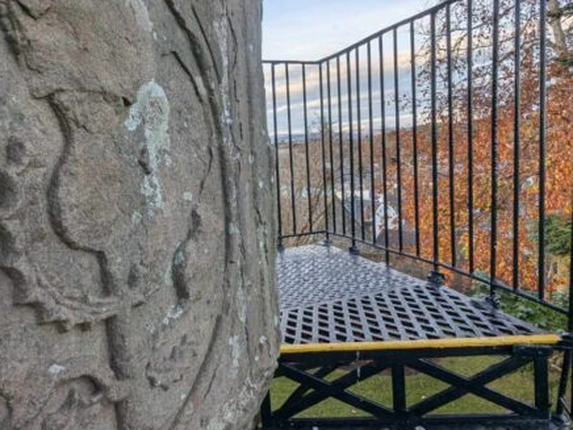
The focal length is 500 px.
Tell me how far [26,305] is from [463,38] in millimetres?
7492

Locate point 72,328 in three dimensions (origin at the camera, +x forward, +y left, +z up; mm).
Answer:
(922, 404, -213)

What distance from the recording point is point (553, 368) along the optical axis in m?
6.05

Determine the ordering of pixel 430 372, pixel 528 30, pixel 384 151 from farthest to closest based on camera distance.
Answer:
pixel 528 30 > pixel 384 151 > pixel 430 372

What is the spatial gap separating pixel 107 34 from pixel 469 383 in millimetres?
1769

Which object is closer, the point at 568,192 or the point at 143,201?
the point at 143,201

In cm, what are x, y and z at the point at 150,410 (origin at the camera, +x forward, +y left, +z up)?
(110, 30, -43)

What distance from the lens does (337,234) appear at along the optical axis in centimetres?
377

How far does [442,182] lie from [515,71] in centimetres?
526

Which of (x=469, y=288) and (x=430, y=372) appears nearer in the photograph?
(x=430, y=372)

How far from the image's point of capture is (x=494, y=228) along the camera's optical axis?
227 centimetres

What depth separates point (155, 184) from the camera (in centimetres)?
111

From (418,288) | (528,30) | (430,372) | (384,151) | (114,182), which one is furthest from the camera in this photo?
(528,30)

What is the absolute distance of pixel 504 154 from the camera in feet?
22.6

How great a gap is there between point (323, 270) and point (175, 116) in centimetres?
205

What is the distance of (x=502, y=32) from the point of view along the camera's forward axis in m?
7.78

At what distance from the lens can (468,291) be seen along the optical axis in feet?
20.4

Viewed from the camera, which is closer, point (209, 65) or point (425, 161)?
point (209, 65)

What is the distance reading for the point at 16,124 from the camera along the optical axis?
0.80 meters

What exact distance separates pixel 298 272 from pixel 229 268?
1699mm

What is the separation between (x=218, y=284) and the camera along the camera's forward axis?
1.36 meters

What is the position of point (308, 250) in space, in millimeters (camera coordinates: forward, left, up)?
(3657, -145, -254)

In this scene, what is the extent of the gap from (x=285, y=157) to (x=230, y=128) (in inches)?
267
